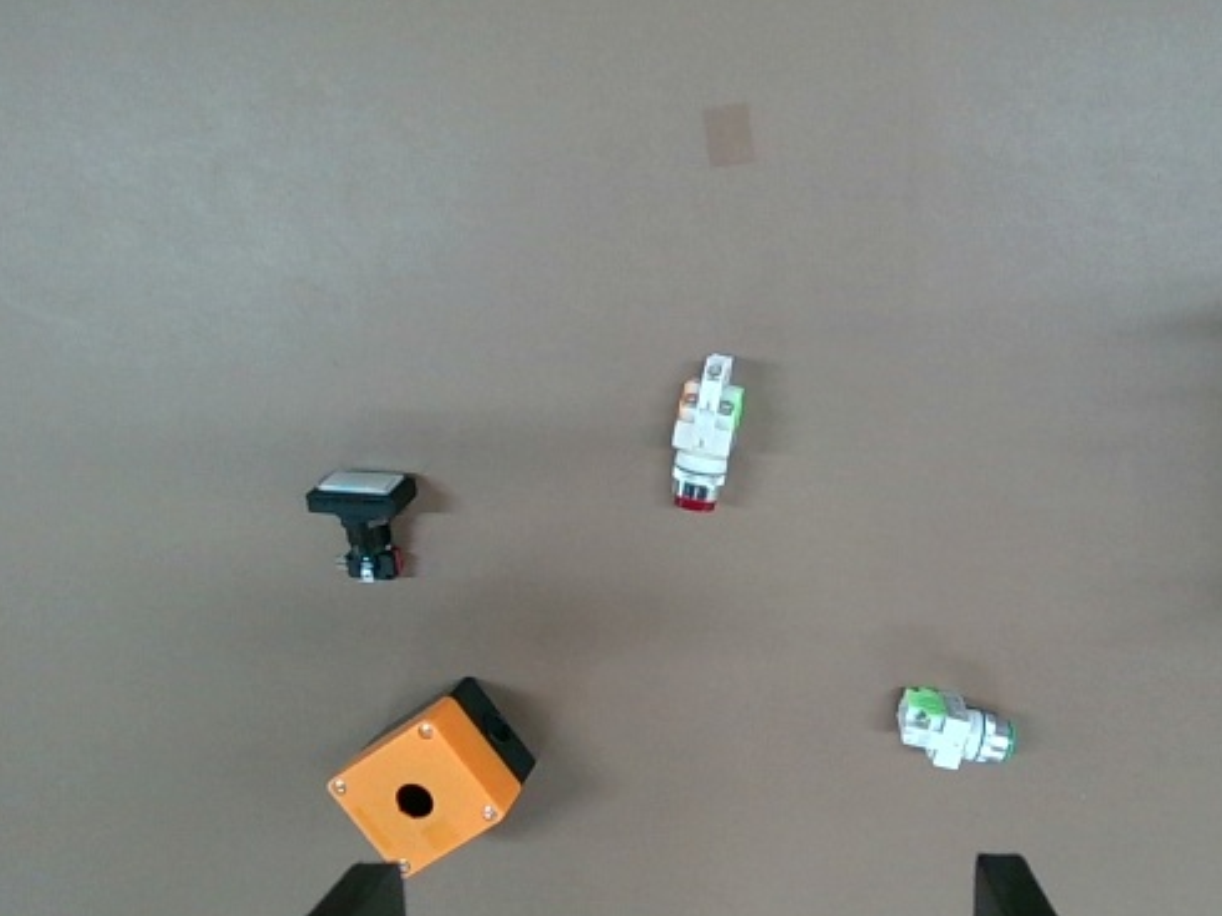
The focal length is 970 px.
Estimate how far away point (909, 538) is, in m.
0.54
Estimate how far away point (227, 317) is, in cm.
53.7
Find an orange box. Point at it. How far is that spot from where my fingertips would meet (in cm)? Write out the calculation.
Where the fingertips would meet: at (696, 880), depth ~ 16.4 cm
Orange box: at (441, 777), depth ~ 53.0 cm
Forward = object depth - fingertip depth = 53.0 - 16.4 = 36.6 cm
Right of the fingertips ~ -16.3 cm
Down from the fingertips ~ 8.2 cm
Distance = sqrt(forward**2 + right**2 + down**2) = sqrt(36.6**2 + (-16.3)**2 + 8.2**2) = 40.9 cm
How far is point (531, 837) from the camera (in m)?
0.60
